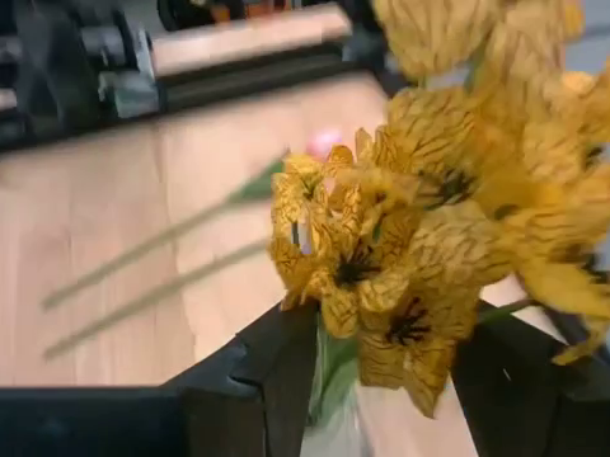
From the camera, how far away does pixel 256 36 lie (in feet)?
2.060

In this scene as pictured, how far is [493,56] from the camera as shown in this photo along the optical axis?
0.073 m

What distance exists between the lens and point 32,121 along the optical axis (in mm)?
512

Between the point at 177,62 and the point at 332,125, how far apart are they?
0.244 meters

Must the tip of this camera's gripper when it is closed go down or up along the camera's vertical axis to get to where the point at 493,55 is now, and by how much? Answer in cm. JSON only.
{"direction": "up", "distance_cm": 5.1}

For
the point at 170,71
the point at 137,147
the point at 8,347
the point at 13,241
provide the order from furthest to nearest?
1. the point at 170,71
2. the point at 137,147
3. the point at 13,241
4. the point at 8,347

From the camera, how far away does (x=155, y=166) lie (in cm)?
49.2

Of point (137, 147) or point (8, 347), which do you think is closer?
point (8, 347)

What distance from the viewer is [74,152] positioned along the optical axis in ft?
1.687

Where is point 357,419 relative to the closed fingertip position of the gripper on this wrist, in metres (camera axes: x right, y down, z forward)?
(0.020, 0.130, 0.208)

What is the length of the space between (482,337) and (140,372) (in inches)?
13.18

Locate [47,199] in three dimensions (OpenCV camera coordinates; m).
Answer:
(-0.278, -0.031, 0.471)

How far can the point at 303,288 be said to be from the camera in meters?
0.090

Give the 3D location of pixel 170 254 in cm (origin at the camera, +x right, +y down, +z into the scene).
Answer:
(-13.1, 2.6, 41.8)

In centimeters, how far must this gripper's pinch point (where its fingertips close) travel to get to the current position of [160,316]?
31.7

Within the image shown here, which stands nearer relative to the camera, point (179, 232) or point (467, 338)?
point (467, 338)

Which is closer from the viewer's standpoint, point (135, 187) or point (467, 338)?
point (467, 338)

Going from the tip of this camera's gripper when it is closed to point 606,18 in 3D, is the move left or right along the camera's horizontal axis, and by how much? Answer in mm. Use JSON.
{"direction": "right", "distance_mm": 1717}

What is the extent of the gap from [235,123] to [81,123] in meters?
0.181

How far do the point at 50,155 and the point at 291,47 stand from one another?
33.9 cm

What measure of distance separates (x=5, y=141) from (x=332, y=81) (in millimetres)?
403

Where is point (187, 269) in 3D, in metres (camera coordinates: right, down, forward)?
(-0.112, 0.040, 0.407)

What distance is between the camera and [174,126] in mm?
533

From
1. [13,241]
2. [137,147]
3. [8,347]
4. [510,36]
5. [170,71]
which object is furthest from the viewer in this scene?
[170,71]

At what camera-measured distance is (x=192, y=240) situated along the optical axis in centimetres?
42.7

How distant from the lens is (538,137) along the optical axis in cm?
7.3

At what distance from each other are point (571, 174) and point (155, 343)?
35.9cm
